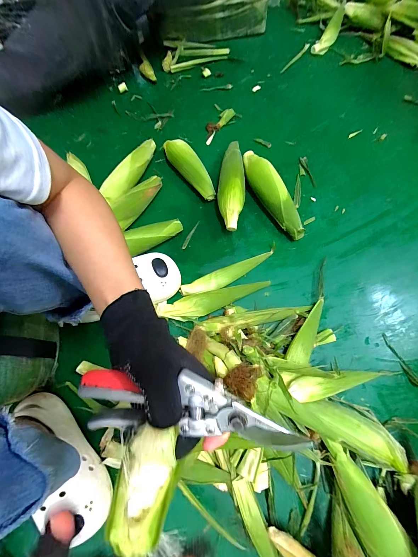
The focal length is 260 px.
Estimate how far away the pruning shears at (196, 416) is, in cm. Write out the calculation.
Edges: (89, 420), (312, 445)
Real span parallel to the image plane ≈ 18.9 cm
Span in pixels = √((312 - 89)² + (445 - 420)²) = 224 px
Distance = focal length × real span / span in pixels = 260 × 18.9 / 224 = 21.9 cm
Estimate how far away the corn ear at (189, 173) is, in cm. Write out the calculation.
Edges: (166, 141), (215, 198)
Real span parallel to the image plane ≈ 20.2 cm
Span in pixels = √((215 - 166)² + (198 - 141)²) = 75 px
Distance = focal length × real span / span in pixels = 260 × 20.2 / 75 = 70.0 cm
